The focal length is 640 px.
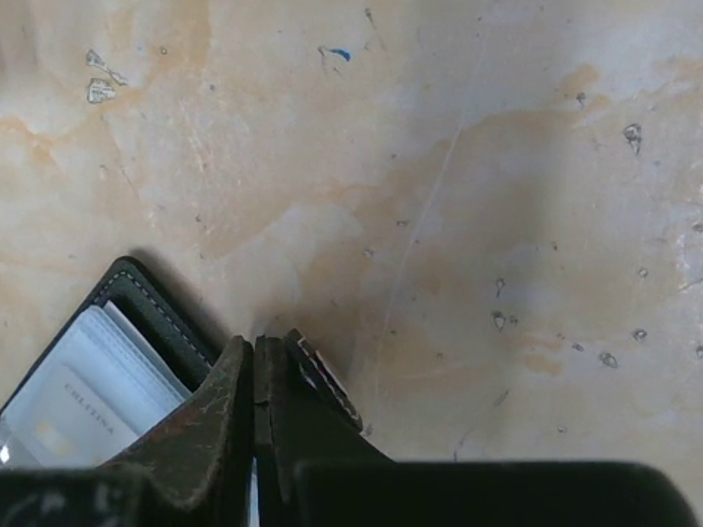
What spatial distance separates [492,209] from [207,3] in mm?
70

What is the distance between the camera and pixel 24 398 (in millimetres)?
169

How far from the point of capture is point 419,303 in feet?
0.447

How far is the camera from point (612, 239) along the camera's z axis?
0.394 feet

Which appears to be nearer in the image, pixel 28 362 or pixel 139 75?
pixel 139 75

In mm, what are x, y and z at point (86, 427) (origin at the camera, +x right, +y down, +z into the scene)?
(-72, 45, 166)

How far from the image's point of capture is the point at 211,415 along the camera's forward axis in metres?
0.094

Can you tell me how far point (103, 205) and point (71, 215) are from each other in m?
0.012

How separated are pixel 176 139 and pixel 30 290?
7.0 cm

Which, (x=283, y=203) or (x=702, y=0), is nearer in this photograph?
(x=702, y=0)

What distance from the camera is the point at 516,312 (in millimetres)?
131

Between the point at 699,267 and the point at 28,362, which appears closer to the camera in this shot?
the point at 699,267

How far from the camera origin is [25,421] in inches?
6.78

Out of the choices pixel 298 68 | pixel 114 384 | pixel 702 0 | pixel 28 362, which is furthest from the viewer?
pixel 28 362

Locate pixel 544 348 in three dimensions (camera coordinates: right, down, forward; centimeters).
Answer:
(3.8, 1.7, 13.1)

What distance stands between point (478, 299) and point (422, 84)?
0.044m

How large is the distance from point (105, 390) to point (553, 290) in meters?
0.111

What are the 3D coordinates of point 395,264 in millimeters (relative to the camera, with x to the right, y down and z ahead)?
(9, 0, 135)

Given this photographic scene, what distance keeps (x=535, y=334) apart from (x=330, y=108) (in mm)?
60

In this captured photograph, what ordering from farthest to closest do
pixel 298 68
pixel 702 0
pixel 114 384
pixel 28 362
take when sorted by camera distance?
pixel 28 362, pixel 114 384, pixel 298 68, pixel 702 0

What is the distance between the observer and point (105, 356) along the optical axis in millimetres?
157

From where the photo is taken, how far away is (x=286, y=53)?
12.6 centimetres

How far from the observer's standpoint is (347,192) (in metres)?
0.132
